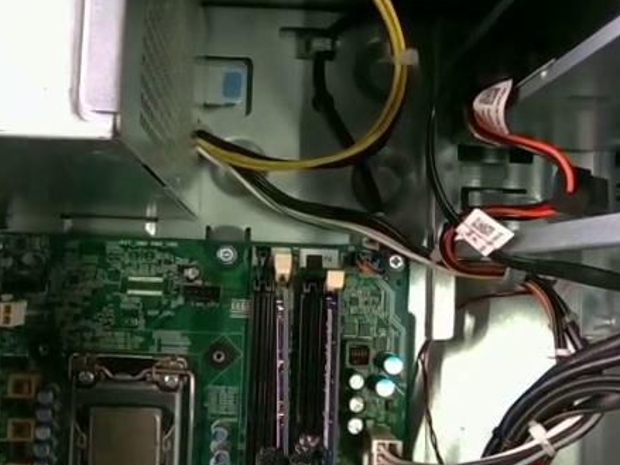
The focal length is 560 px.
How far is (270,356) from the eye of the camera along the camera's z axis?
0.23 m

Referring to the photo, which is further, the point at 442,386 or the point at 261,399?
the point at 442,386

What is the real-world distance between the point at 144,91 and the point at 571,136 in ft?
0.60

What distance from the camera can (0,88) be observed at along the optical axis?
0.10 meters

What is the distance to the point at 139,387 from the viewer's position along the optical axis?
0.742 ft

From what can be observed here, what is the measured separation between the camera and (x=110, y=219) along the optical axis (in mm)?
240

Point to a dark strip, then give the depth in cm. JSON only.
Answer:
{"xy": [311, 359], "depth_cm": 23.2}

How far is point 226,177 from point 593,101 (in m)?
0.14

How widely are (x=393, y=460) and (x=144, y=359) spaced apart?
4.22 inches

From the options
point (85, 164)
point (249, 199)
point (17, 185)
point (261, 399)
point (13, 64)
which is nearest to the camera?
point (13, 64)

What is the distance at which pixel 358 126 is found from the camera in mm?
260

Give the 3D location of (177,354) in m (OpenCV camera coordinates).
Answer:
(-0.057, 0.052, 0.233)

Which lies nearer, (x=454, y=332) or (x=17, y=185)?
(x=17, y=185)

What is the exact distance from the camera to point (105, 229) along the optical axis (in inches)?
9.38

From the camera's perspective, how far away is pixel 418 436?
25.0 centimetres

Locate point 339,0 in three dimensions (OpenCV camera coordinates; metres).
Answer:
(0.013, -0.102, 0.254)

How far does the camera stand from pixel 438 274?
252 mm

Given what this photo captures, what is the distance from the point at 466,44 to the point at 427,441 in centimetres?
17.3
